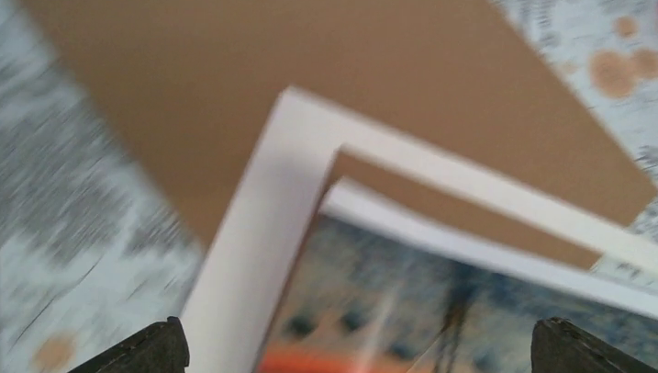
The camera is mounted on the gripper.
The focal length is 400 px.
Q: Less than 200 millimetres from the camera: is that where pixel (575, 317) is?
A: No.
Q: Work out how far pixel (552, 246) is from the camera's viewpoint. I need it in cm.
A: Close to 28.0 centimetres.
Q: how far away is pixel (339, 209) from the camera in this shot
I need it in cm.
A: The camera is 24.9 centimetres from pixel (339, 209).
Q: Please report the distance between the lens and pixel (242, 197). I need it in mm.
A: Looks like 264 millimetres.
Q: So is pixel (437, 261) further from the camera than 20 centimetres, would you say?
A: Yes.
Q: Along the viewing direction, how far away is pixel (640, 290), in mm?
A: 281 millimetres from the camera.
